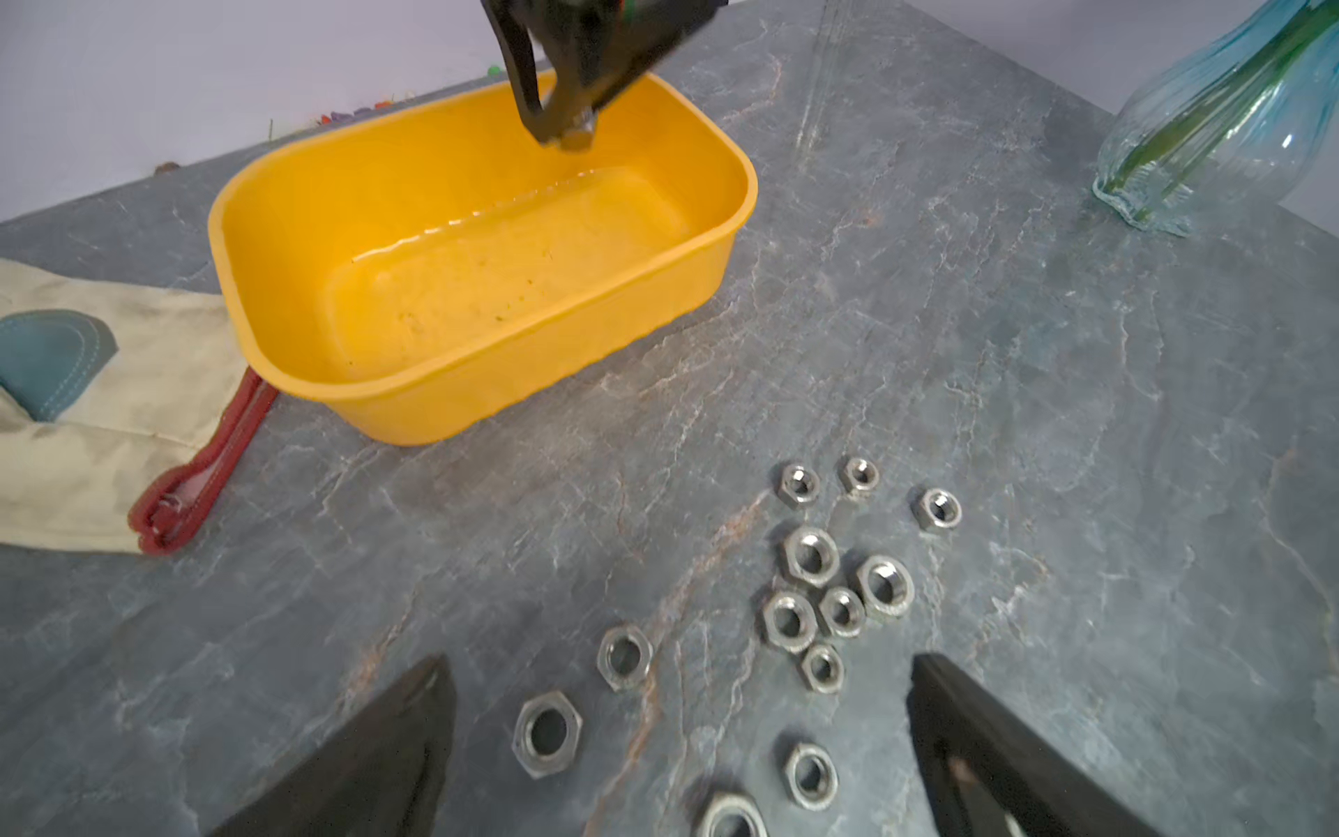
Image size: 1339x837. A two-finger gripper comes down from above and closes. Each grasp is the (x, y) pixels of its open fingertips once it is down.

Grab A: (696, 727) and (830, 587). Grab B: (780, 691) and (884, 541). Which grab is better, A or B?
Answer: B

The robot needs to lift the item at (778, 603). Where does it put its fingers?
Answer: [[747, 520], [909, 679]]

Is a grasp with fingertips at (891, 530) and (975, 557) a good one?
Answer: No

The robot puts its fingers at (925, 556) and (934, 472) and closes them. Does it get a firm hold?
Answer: Yes

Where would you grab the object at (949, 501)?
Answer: [[906, 478], [966, 553]]

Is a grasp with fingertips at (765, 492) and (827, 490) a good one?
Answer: Yes

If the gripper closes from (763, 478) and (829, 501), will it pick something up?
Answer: Yes

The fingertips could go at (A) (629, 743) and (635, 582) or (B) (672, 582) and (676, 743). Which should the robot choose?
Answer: A

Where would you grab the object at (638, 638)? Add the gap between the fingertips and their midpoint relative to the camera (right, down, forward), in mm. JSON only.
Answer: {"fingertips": [[623, 574], [627, 754]], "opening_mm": 63, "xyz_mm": [-21, 95, 194]}

